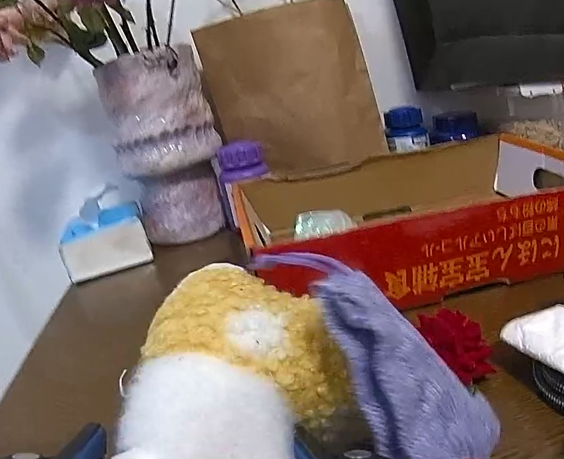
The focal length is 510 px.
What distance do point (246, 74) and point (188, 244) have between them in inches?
8.80

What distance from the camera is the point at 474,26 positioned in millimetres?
573

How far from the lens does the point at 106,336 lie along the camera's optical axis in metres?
0.407

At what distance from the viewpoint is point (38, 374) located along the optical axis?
36.1 centimetres

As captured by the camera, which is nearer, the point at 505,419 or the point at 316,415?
the point at 316,415

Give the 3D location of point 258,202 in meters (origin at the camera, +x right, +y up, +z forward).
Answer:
(-0.025, 0.029, 0.542)

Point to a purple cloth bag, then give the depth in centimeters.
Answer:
(401, 385), 13.8 centimeters

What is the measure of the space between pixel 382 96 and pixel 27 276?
1.949 ft

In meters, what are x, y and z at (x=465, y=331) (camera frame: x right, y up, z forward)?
(0.104, -0.053, 0.266)

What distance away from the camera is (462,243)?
341 mm

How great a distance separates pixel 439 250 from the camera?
1.117 ft

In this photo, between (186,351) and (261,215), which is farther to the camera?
(261,215)

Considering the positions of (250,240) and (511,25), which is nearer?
(250,240)

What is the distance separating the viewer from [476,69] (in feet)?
1.916

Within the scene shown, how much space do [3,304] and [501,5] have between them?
0.852 metres

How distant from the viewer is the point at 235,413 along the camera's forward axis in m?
0.120

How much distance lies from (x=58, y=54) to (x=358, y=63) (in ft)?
1.320

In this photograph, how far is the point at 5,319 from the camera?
0.723 meters
